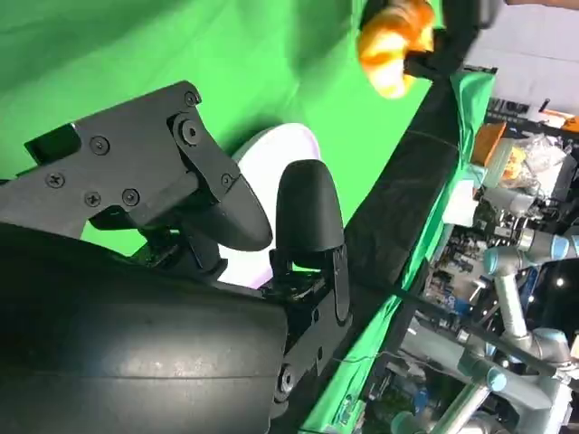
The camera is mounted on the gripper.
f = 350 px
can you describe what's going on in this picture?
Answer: a black robot gripper is seen close up over a green-covered table, with a pale round object partly hidden behind its fingers. near the top, a blurry orange and yellow item is by another dark gripper-like part. off to the right there's a cluttered workspace with grey and white robot arms.
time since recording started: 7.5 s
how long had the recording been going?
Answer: it had been going for 7.5 seconds.
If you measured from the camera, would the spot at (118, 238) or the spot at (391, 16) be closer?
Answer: the spot at (118, 238)
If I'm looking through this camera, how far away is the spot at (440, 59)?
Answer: Roughly 30.4 cm from the viewpoint.
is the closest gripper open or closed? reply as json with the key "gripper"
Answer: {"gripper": "open"}
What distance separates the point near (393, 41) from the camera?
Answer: Somewhere near 30.2 cm.
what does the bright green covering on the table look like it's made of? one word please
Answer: fabric
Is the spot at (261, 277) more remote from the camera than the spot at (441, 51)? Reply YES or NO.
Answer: YES
